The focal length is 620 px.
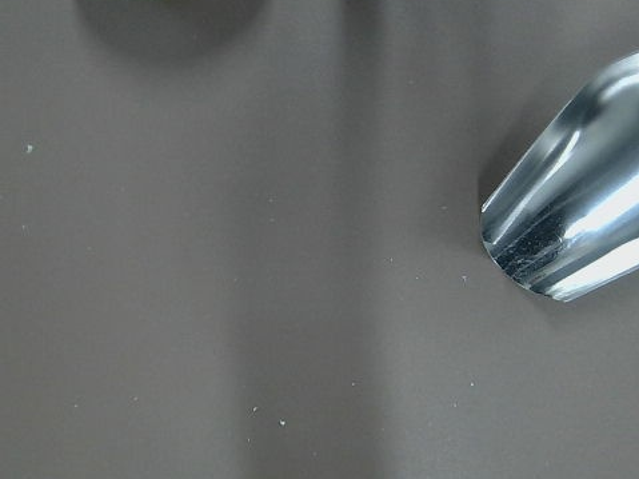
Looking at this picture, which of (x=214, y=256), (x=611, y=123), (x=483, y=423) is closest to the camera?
(x=611, y=123)

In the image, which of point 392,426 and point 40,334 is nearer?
point 392,426

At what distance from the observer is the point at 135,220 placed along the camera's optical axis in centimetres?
39.9

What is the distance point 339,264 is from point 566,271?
128mm

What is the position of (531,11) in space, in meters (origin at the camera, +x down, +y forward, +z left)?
(-0.131, 0.361, -0.122)

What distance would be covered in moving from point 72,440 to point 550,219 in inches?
13.07

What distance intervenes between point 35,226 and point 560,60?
34.5 cm

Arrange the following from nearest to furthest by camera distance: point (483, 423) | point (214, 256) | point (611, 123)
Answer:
1. point (611, 123)
2. point (483, 423)
3. point (214, 256)

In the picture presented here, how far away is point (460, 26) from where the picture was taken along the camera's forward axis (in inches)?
14.47

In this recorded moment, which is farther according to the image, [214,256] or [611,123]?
[214,256]

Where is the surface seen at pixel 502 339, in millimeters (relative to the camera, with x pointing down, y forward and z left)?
(59, 363, -107)

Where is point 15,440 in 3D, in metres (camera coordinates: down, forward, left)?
(0.138, 0.412, 0.208)

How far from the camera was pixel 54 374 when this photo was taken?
16.03 inches

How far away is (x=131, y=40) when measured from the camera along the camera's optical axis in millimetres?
400

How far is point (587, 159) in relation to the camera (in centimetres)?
33.3

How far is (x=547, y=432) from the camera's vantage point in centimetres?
35.9

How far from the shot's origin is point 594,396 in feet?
1.165

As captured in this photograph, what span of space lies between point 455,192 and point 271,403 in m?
0.172

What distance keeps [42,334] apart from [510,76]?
34.0 cm

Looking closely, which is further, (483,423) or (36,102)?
(36,102)

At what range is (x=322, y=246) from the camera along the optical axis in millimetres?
379

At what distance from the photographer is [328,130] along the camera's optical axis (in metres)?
0.379

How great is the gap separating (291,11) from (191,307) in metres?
0.195
